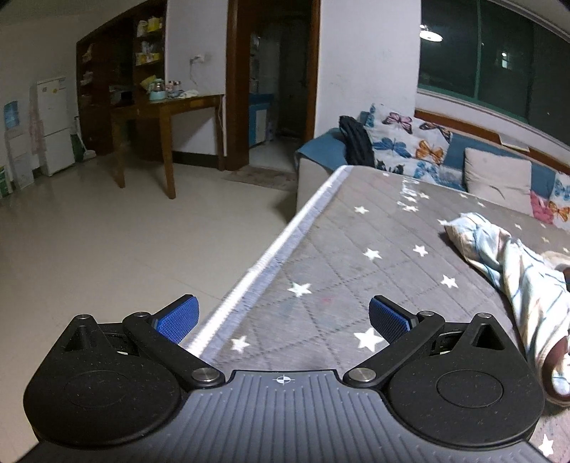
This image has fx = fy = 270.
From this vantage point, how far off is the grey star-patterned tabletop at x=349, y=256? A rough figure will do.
0.3 meters
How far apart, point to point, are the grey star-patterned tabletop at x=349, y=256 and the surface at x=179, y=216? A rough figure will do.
1.7 meters
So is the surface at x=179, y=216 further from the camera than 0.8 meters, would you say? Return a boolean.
true
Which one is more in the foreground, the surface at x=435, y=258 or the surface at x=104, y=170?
the surface at x=435, y=258
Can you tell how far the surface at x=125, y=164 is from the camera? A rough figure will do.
2.8 meters
